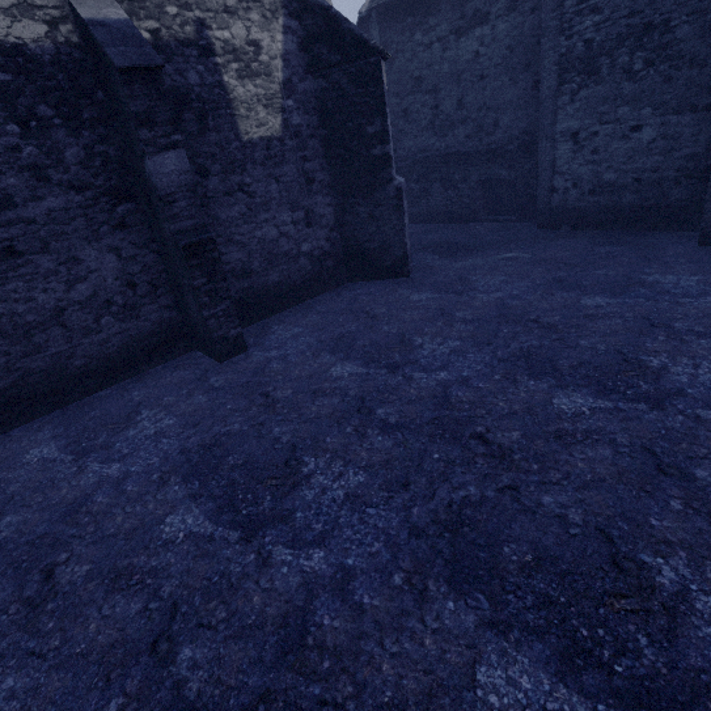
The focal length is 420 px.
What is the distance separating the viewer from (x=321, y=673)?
2950mm

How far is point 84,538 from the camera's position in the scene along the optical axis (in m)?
4.43

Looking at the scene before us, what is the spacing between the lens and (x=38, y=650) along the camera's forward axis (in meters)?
3.40

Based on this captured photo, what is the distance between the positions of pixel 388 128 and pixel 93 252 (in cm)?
647

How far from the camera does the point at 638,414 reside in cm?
481

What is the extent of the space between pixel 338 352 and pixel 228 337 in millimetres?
2155

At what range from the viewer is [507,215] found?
14.5 metres

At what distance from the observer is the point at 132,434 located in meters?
6.15

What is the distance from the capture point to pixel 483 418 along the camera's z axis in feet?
17.0

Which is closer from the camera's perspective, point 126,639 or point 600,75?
point 126,639

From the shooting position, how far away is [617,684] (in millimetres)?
2664

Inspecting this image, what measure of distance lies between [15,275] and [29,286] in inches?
9.3

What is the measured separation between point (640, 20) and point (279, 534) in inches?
493

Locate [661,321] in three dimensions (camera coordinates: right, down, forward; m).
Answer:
(4.71, -0.53, 6.60)

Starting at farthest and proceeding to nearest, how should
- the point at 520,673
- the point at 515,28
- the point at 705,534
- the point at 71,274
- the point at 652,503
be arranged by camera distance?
the point at 515,28 → the point at 71,274 → the point at 652,503 → the point at 705,534 → the point at 520,673

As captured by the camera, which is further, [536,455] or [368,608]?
[536,455]

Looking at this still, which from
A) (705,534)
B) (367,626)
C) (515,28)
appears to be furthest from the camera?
(515,28)

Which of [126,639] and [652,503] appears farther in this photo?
[652,503]

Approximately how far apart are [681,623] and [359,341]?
224 inches

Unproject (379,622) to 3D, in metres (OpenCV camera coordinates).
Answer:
(0.17, 2.03, 3.20)

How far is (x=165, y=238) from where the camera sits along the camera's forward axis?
7246 mm

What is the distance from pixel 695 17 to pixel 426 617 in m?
12.2

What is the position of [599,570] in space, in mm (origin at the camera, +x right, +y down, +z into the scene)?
(1877, 1657, 3312)
